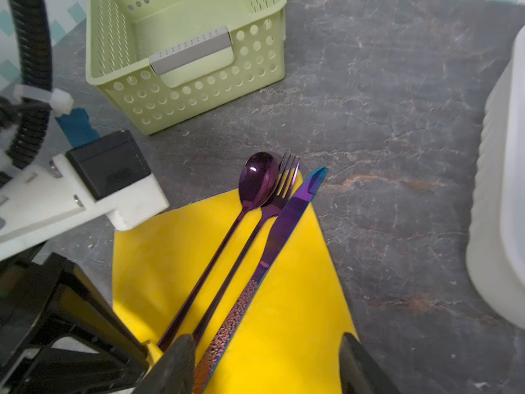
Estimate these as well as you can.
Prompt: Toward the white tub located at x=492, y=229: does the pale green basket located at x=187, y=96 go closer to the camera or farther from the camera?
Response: Closer

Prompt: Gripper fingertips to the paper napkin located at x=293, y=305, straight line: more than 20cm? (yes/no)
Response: No

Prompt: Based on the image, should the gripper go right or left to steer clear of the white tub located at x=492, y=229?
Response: Left

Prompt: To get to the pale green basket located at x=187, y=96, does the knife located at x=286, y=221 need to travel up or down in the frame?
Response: Up

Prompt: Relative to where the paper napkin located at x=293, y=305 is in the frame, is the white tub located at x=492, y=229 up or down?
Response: Up

